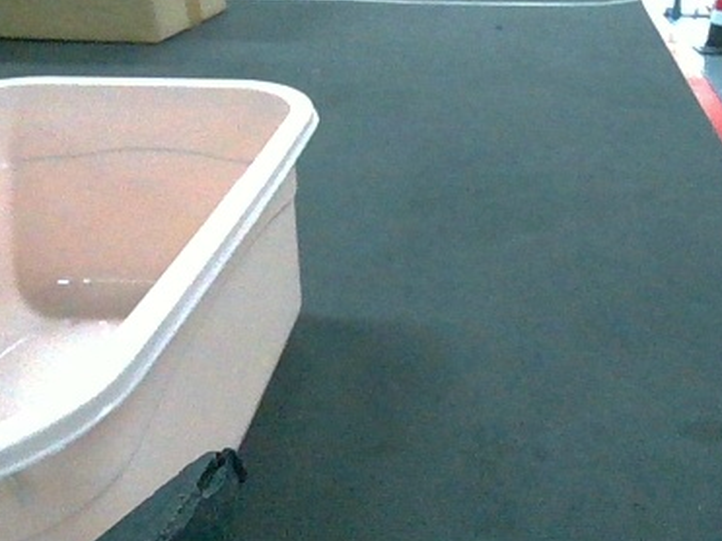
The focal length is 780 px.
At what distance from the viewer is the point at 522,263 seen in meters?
0.581

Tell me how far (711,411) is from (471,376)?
0.140 meters

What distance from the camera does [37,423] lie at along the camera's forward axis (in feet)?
0.736

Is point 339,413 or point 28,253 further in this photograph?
point 28,253

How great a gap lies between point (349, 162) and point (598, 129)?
0.280 m

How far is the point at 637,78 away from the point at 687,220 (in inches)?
16.29

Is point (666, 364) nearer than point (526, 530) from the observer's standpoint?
No

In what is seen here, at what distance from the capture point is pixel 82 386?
0.235 metres

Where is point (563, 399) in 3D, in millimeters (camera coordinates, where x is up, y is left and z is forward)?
(-75, -116, 436)

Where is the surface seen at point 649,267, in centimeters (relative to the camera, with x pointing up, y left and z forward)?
(0.2, -21.7, 56.6)

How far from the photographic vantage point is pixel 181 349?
313mm

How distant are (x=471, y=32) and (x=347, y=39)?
0.194 metres

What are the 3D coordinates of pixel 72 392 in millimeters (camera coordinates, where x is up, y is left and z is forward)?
(-35, 80, 233)

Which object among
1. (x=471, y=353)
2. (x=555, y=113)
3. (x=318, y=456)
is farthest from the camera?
(x=555, y=113)

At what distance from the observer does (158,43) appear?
121.7cm

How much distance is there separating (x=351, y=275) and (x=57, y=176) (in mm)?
200

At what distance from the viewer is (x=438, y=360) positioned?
1.570 ft

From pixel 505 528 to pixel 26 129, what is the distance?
0.368 m

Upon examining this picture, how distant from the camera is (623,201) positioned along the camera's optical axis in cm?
67.3

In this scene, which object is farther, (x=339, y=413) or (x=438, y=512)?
(x=339, y=413)

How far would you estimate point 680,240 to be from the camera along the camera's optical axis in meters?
0.602

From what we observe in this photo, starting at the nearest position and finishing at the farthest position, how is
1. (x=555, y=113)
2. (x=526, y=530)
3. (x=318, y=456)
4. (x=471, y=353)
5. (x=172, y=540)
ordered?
(x=172, y=540) < (x=526, y=530) < (x=318, y=456) < (x=471, y=353) < (x=555, y=113)

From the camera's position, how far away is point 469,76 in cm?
101.6
